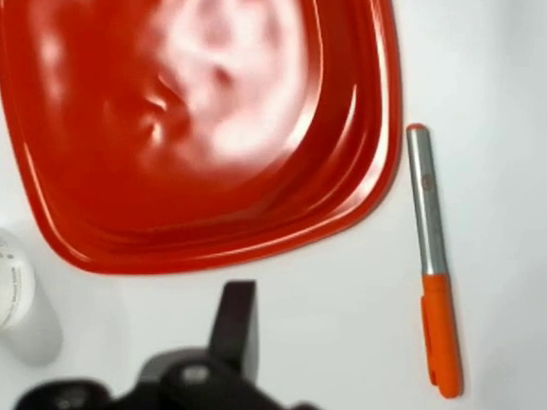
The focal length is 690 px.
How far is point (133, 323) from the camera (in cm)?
41.9
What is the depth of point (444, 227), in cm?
34.8
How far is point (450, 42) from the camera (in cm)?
33.9
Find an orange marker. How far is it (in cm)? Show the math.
Position in the image: (438, 295)
Endpoints: (412, 124), (448, 398)
Span in the image = √((448 - 412)² + (398 - 124)²) = 276 px
Real span ≈ 13.8 cm
Depth = focal length · real span / span in the image = 690 · 13.8 / 276 = 34.5 cm
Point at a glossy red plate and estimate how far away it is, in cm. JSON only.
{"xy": [195, 21], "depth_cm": 36.1}
